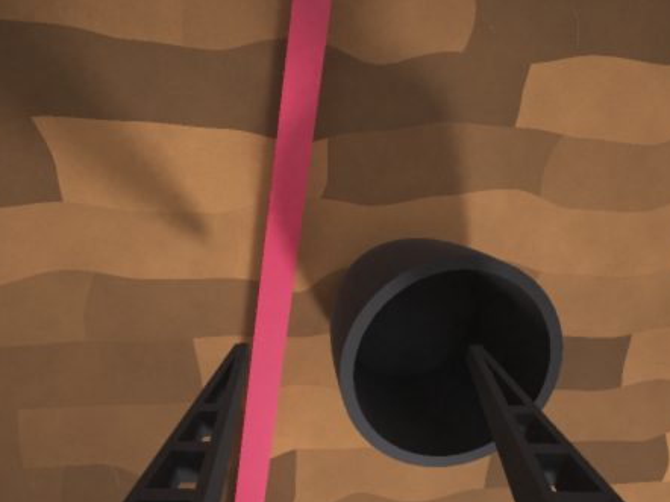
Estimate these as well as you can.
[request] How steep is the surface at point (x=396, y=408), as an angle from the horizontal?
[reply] About 86°
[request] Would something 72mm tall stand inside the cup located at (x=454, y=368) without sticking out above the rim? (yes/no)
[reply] No
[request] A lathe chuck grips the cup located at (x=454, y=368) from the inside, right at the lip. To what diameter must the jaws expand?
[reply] About 57mm
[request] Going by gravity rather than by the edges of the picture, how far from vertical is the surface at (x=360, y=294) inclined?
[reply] About 1°
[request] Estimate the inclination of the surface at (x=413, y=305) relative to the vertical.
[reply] About 90°
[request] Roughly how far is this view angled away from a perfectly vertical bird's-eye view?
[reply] About 15°
